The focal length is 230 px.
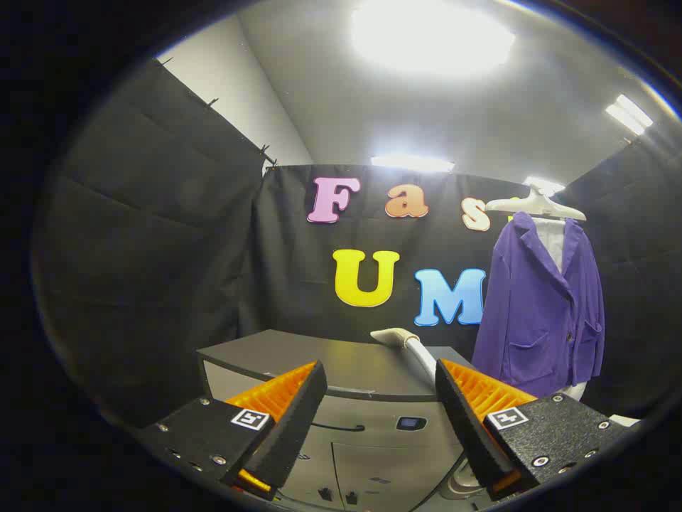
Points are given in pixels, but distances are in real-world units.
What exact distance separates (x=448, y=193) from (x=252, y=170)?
1094mm

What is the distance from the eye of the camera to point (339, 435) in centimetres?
25.9

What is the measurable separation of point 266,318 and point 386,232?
741 mm

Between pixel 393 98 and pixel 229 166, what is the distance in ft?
5.374

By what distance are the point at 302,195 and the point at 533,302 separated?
1.155m

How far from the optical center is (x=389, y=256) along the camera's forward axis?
1.087 metres

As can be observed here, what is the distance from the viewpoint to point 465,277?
0.995m

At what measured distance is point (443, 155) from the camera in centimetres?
251.4

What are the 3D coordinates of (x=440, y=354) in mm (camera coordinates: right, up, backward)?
(226, -268, -467)

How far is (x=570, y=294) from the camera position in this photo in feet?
1.176

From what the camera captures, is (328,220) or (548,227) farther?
(328,220)

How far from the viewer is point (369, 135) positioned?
227.8 cm

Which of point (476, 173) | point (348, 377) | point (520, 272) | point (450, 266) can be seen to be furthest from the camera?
point (476, 173)

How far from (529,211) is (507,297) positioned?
0.316 meters

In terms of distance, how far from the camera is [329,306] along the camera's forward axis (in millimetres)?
1025

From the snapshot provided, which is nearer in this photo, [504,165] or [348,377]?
[348,377]

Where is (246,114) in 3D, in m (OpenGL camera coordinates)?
(-0.650, 1.021, -1.131)

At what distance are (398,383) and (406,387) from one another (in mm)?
18

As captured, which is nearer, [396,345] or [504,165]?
[396,345]

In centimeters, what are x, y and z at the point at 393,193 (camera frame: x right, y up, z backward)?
(27.2, 38.8, -119.4)

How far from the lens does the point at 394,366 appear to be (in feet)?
1.274

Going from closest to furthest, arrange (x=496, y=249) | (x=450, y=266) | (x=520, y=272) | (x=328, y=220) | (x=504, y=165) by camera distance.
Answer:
(x=520, y=272) < (x=496, y=249) < (x=450, y=266) < (x=328, y=220) < (x=504, y=165)

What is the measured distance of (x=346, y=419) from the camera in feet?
0.883
